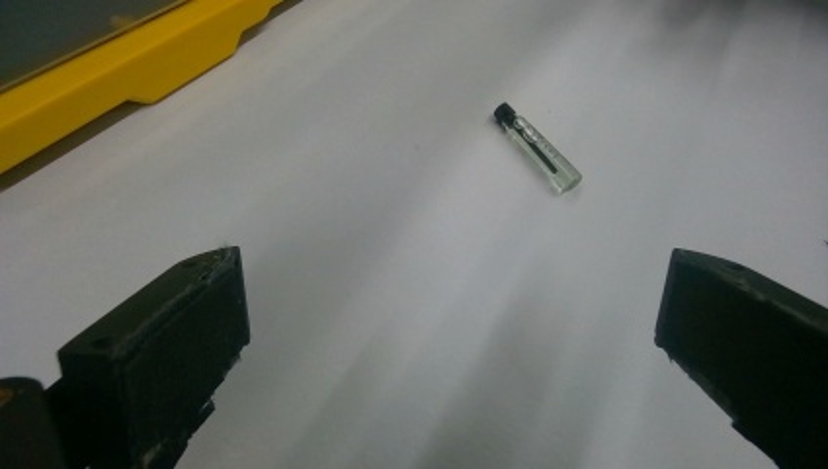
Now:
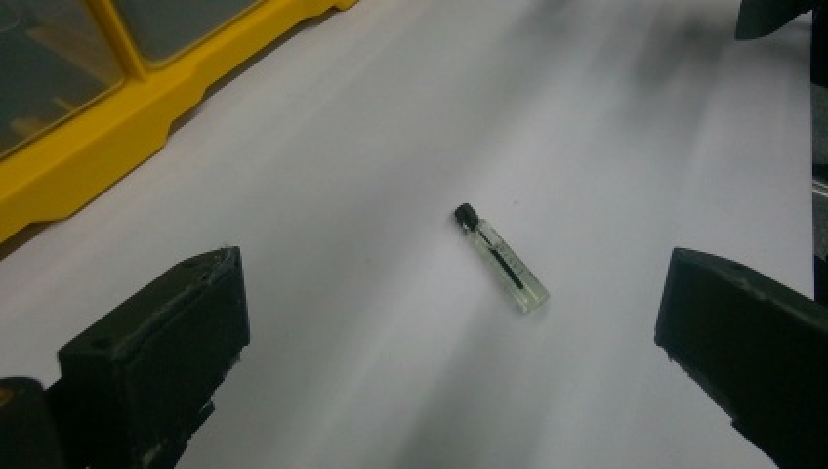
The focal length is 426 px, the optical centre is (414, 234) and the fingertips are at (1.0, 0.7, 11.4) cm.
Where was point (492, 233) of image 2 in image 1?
[528, 127]
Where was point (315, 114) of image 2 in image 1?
[367, 35]
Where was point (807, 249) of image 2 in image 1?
out of view
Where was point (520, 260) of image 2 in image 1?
[554, 148]
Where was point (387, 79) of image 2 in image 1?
[430, 10]
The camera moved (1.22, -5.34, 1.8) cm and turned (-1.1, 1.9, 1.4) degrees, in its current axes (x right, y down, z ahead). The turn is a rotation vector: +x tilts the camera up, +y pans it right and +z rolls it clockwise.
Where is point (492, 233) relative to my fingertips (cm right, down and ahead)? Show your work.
In image 1: (528, 127)
Lens distortion: small
With the camera's turn undone = (528, 127) rotated by (1.1, -1.9, -1.4) degrees = (511, 117)
Shift in y = 117 - 233 = -116 px
Pixels from centre = 117 - 234 = -117 px
Depth = (focal length * move down - pixels from centre * move ahead) / shift = (426 * (-5.34) - (-117) * 1.8) / (-116) = (-2274.84 - (-210.6)) / (-116) = -2064.24 / (-116) = 17.8 cm
Right of the camera = (x - centre x) * depth / focal length = (492 - 414) * 17.8 / 426 = 3.3 cm
Down from the camera = (y - centre y) * depth / focal length = (233 - 234) * 17.8 / 426 = 0.0 cm
Offset = (right, down, depth) - fingertips = (3.3, 0.0, 17.8) - (1.0, 0.7, 11.4) = (2.3, -0.7, 6.4) cm
Would the fingertips close on that exact spot? no
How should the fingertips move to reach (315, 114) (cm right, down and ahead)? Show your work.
In image 1: (367, 35)
Lens distortion: small
With the camera's turn undone = (367, 35) rotated by (1.1, -1.9, -1.4) degrees = (347, 25)
Shift in y = 25 - 114 = -89 px
Pixels from centre = 25 - 234 = -209 px
Depth = (focal length * move down - pixels from centre * move ahead) / shift = (426 * (-5.34) - (-209) * 1.8) / (-89) = (-2274.84 - (-376.2)) / (-89) = -1898.64 / (-89) = 21.3 cm
Right of the camera = (x - centre x) * depth / focal length = (315 - 414) * 21.3 / 426 = -5.0 cm
Down from the camera = (y - centre y) * depth / focal length = (114 - 234) * 21.3 / 426 = -6.0 cm
Offset = (right, down, depth) - fingertips = (-5.0, -6.0, 21.3) - (1.0, 0.7, 11.4) = (-6.0, -6.7, 9.9) cm
Would the fingertips close on that exact spot? no
